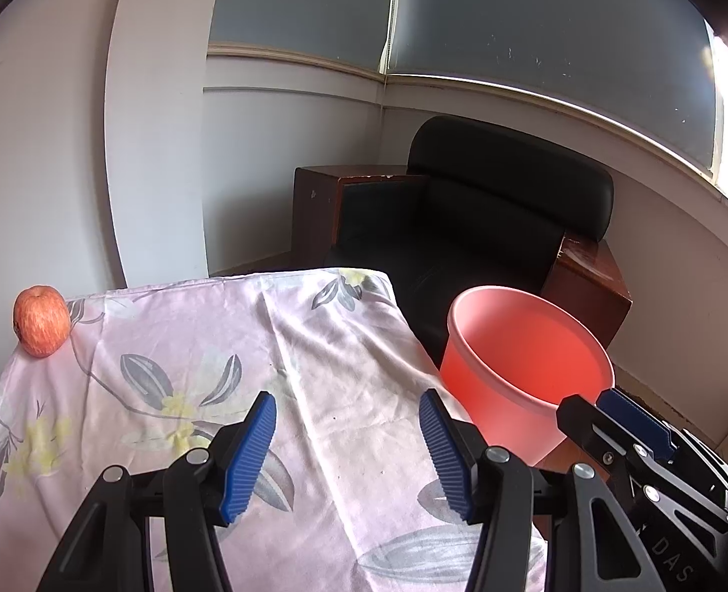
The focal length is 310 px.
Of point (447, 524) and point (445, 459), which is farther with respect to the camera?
point (447, 524)

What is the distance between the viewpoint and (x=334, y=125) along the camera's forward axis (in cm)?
124.9

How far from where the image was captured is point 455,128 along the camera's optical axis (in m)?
1.040

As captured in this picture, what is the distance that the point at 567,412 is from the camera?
0.353ft

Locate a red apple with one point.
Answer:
[41,321]

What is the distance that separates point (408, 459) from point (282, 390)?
12.1cm

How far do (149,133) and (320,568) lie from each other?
884 mm

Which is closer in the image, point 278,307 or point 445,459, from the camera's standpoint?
point 445,459

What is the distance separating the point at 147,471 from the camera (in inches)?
6.10

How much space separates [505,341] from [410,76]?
4.409 feet

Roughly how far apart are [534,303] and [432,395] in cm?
35.7

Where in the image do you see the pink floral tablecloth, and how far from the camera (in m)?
[213, 380], 0.245 m

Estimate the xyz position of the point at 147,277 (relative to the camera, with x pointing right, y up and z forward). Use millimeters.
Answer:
(-624, 66, 734)

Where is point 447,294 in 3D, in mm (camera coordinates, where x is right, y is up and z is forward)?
(193, 6, 695)

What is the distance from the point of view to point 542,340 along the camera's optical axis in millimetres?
394

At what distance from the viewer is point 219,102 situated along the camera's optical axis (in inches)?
32.75

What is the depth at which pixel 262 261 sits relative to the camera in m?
1.319

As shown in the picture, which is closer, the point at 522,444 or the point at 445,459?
the point at 445,459

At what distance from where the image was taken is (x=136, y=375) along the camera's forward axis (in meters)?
0.225
